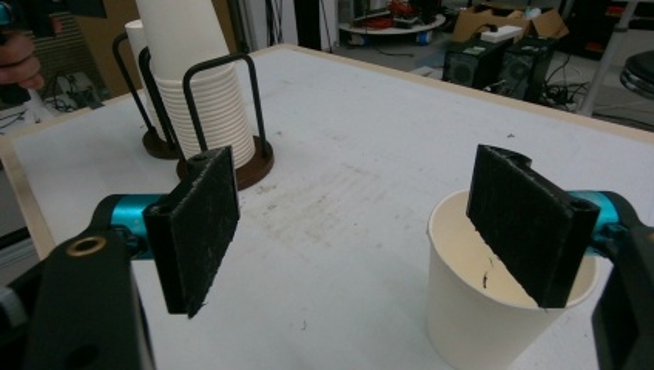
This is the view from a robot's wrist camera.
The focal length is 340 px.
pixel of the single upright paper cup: (477, 307)
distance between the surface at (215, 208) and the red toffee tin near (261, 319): Not in this picture
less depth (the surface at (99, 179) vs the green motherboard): No green motherboard in view
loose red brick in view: No
